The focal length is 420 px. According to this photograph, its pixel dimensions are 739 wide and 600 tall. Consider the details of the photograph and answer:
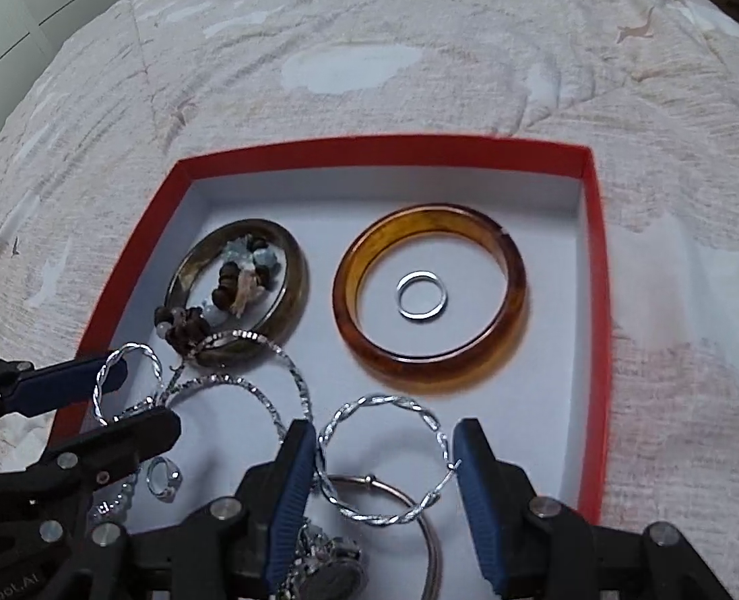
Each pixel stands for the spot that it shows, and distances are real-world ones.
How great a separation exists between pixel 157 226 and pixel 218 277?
5.2 cm

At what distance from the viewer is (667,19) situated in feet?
0.701

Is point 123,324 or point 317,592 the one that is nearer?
point 317,592

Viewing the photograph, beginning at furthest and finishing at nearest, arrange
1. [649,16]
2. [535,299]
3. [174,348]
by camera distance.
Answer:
1. [649,16]
2. [174,348]
3. [535,299]

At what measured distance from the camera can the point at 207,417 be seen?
162mm

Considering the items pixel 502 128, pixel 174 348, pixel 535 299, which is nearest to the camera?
pixel 535 299

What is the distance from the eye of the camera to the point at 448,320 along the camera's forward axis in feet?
0.505

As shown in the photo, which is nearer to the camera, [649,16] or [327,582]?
[327,582]

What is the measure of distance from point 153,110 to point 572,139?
0.349 metres

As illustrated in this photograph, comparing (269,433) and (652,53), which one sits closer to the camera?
(269,433)

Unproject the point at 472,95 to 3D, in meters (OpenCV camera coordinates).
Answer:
(0.059, -0.121, 0.217)

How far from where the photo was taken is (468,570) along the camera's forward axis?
0.356ft

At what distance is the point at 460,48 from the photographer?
247 mm

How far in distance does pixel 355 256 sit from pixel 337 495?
93 millimetres

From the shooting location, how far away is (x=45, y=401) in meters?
0.126

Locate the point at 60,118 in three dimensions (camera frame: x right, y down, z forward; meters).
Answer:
(-0.455, -0.274, 0.438)

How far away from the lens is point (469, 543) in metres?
0.113

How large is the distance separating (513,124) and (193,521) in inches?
8.67

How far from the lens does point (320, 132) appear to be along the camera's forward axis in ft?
0.757

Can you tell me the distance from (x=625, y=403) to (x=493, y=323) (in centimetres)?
5.4

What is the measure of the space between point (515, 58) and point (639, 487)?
0.839 feet

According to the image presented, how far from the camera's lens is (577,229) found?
151 millimetres

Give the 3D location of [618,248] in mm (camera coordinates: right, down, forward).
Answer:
(100, -22, 145)
